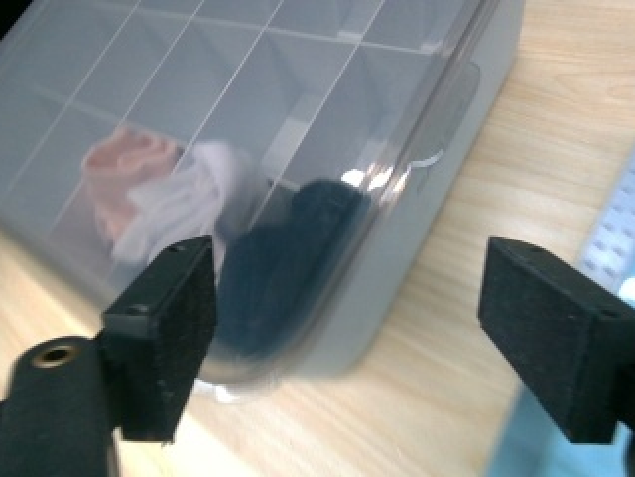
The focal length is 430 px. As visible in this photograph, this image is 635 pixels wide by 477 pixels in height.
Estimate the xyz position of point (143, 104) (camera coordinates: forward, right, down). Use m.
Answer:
(0.251, -0.102, -0.079)

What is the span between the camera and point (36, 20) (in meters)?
0.30

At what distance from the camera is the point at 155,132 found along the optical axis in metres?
0.24

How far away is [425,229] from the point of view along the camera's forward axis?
21.4 centimetres

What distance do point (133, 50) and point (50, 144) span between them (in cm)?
8.0

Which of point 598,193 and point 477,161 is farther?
point 477,161

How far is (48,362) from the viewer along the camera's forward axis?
2.54 inches

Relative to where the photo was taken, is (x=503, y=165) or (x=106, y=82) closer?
(x=503, y=165)

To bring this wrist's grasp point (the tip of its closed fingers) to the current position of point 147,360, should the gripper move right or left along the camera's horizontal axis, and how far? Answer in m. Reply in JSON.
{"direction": "left", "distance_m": 0.034}

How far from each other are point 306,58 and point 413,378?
0.541 feet

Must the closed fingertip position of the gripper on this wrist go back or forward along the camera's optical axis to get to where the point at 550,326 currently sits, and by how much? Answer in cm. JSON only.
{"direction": "back", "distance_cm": 3.5}

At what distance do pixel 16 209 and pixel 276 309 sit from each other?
18.5 cm

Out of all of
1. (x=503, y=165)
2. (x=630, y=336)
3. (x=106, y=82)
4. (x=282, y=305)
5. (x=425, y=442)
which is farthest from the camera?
(x=106, y=82)

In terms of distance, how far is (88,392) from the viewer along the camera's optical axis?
5.8 cm

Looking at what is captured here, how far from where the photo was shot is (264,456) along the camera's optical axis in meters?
0.21

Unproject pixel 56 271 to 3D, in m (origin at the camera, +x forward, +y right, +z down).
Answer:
(0.199, -0.122, 0.015)

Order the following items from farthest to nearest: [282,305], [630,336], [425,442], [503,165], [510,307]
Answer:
1. [503,165]
2. [425,442]
3. [282,305]
4. [510,307]
5. [630,336]

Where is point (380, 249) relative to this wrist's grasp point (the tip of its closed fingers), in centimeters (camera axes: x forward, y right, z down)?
(5.1, 1.7, -0.2)

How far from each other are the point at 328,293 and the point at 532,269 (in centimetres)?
7.1

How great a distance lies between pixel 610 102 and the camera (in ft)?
0.70

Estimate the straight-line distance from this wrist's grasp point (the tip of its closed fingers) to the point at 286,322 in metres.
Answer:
0.04

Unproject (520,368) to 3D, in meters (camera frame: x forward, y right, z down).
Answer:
(0.088, 0.041, 0.026)

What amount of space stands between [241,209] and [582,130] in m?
0.17

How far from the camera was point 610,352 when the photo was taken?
6.8 cm

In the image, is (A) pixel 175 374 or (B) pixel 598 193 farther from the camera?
(B) pixel 598 193

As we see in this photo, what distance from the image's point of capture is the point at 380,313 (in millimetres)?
200

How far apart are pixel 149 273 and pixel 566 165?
203 millimetres
